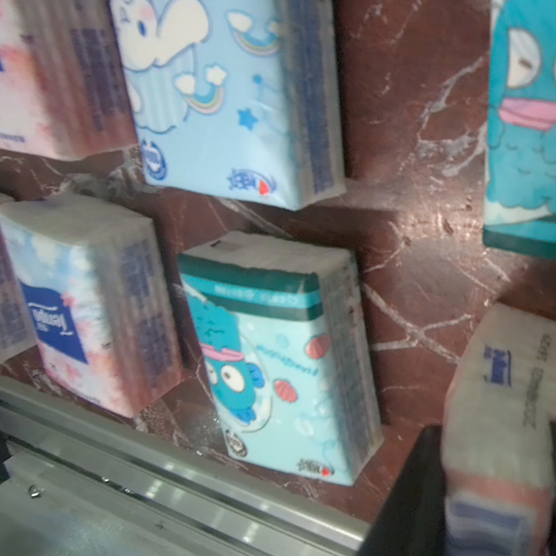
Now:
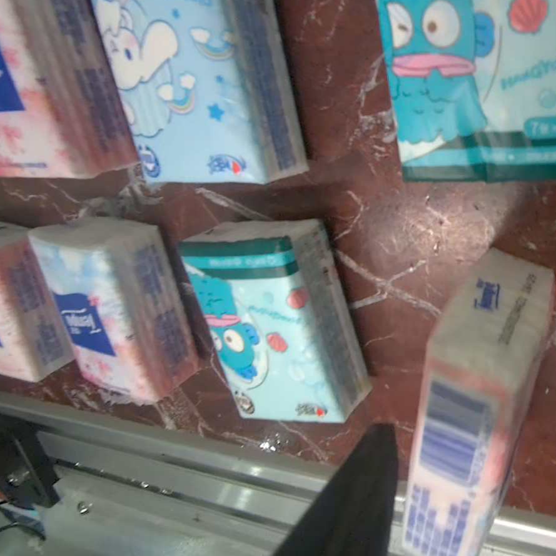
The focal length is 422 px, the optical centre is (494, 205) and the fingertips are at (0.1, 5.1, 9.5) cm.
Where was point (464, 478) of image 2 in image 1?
out of view
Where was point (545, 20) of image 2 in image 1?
out of view
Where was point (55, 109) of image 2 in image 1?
[41, 74]
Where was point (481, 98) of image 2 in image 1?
out of view
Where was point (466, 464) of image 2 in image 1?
out of view
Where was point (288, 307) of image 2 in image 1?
[304, 355]
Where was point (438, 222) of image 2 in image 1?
[495, 277]
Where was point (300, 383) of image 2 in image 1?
[307, 438]
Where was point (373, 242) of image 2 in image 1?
[409, 283]
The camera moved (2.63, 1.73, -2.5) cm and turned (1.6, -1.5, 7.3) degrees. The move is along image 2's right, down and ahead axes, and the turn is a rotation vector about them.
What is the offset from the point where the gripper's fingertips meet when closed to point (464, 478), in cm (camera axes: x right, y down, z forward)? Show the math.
Same point in image 1: out of view, so can't triangulate
Depth by eye ≈ 11.1 cm
Right of the camera ≈ -0.8 cm
Down from the camera ≈ 6.7 cm
Offset = (right, down, depth) - fingertips = (-0.8, 6.7, 11.1) - (0.1, 5.1, 9.5) = (-0.9, 1.6, 1.6) cm
If I closed now, would that point be between the fingertips? no
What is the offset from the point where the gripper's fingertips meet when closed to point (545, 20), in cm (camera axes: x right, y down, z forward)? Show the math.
Same point in image 1: out of view, so can't triangulate
Depth by eye ≈ 9.1 cm
Right of the camera ≈ 1.1 cm
Down from the camera ≈ -3.7 cm
Offset = (right, down, depth) - fingertips = (1.1, -3.7, 9.1) - (0.1, 5.1, 9.5) = (1.0, -8.8, -0.4) cm
If I closed now, would that point be between the fingertips? no
